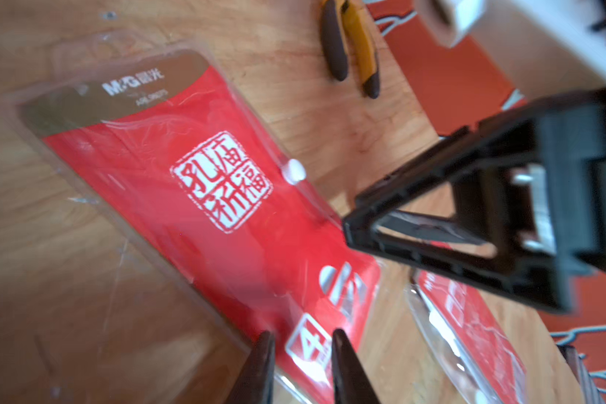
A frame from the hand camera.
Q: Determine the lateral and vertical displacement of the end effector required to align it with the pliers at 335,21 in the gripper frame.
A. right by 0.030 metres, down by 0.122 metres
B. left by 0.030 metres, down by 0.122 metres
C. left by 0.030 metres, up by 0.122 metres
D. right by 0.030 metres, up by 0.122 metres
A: D
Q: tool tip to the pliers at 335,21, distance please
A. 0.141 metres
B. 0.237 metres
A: B
